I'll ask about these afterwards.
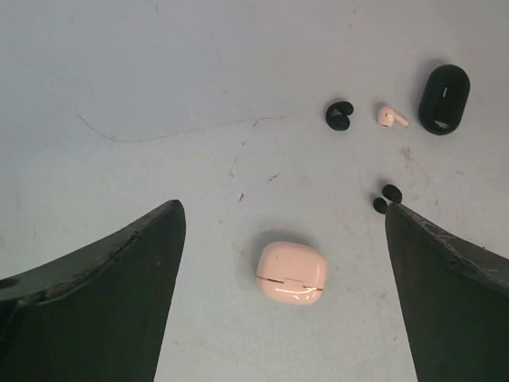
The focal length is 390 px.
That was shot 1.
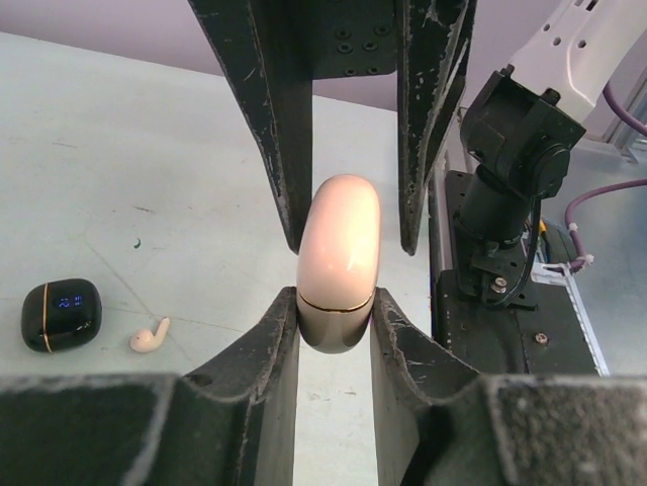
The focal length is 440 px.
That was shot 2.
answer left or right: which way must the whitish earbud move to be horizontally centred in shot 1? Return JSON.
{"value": "left"}

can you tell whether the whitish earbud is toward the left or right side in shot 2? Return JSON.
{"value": "left"}

